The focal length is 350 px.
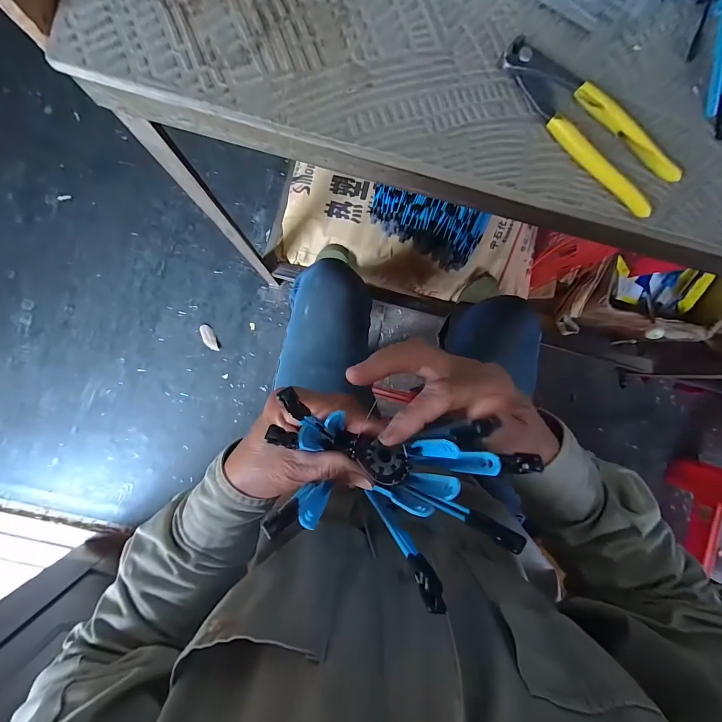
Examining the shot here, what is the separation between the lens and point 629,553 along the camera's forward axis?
25.8 cm

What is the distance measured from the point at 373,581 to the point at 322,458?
7.8 centimetres

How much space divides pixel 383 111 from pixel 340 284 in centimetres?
22.5

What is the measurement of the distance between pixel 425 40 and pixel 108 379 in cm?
105.9

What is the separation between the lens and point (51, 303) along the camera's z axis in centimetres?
96.5

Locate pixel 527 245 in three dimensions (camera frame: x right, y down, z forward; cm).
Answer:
(40.9, -28.4, 86.5)

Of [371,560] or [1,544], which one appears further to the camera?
[1,544]

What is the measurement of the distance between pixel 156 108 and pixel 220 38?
82mm

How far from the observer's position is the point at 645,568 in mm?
259

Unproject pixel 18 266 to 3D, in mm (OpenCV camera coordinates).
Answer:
(-928, -256, 955)

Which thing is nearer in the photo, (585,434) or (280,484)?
(280,484)

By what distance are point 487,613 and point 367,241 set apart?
30.22 inches

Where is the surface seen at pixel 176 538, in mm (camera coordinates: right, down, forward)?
(-134, 129, 257)

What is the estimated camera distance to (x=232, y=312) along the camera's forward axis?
3.266 ft

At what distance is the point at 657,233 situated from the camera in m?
0.291

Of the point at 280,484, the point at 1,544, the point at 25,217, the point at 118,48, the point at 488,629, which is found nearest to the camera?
the point at 488,629

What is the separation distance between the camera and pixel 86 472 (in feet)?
3.148

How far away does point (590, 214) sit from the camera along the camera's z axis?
0.932ft

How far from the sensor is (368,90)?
0.900 feet

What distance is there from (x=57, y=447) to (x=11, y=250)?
54.4 centimetres

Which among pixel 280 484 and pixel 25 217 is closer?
pixel 280 484

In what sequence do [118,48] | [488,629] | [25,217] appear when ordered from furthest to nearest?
1. [25,217]
2. [118,48]
3. [488,629]

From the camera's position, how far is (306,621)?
185 mm
